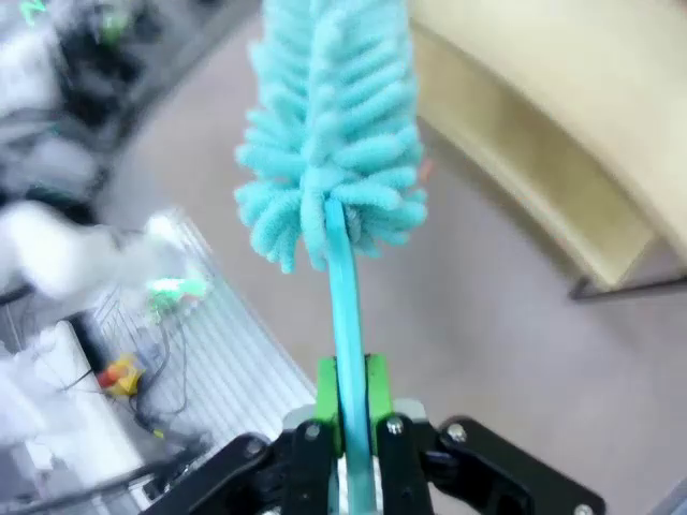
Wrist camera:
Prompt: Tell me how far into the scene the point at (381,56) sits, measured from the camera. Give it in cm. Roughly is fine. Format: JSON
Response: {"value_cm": 13}

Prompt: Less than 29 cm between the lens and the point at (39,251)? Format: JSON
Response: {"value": false}

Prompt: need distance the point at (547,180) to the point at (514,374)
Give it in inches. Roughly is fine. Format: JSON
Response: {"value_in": 11}

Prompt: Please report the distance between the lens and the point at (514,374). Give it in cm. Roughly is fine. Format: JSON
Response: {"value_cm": 49}

